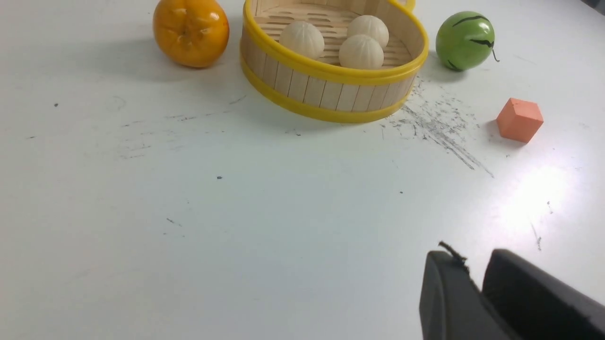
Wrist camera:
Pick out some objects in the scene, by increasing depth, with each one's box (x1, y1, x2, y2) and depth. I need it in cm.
- orange pumpkin: [153, 0, 229, 68], 44.9 cm
- yellow basket: [240, 0, 429, 123], 44.9 cm
- white ball: [279, 21, 325, 60], 47.2 cm
- white ball: [339, 34, 384, 69], 47.8 cm
- orange cube: [496, 98, 544, 143], 49.8 cm
- white ball: [347, 15, 389, 49], 51.3 cm

